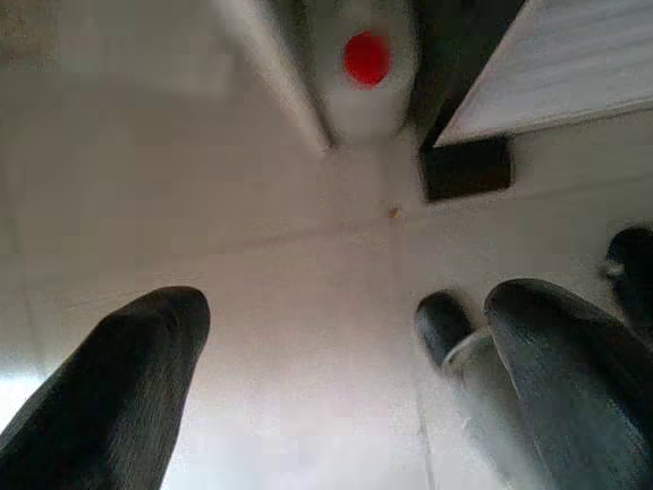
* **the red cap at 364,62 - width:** 41 mm
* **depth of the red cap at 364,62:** 384 mm
